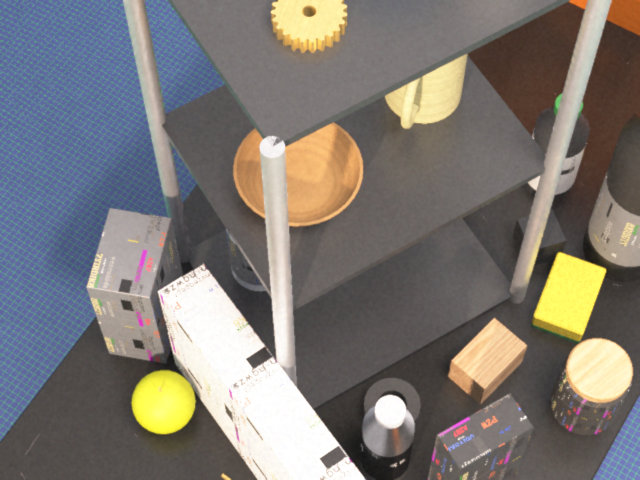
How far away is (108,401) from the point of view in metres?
1.560

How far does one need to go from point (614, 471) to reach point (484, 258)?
0.734 metres

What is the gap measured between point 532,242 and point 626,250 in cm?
14.1

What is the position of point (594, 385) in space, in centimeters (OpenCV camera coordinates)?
(28.3, 15.0, 145.0)

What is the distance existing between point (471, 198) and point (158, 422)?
424 millimetres

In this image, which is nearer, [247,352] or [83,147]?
[247,352]

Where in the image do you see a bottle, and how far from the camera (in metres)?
(387,440), 1.406 metres

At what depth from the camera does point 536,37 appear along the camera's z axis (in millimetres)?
1786

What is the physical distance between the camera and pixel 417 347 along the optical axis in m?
1.579

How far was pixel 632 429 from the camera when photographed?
88.63 inches

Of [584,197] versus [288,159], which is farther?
[584,197]

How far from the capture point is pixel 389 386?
1.547m

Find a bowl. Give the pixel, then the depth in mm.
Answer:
(309, 174), 1345 mm

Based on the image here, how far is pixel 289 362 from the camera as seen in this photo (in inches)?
53.82

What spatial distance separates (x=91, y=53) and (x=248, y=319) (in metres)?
1.138

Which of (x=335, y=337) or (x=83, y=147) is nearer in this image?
(x=335, y=337)

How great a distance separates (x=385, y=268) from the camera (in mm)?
1625

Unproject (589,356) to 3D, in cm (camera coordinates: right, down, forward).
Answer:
(28.0, 12.1, 146.5)

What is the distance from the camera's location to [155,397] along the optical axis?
149.6 centimetres
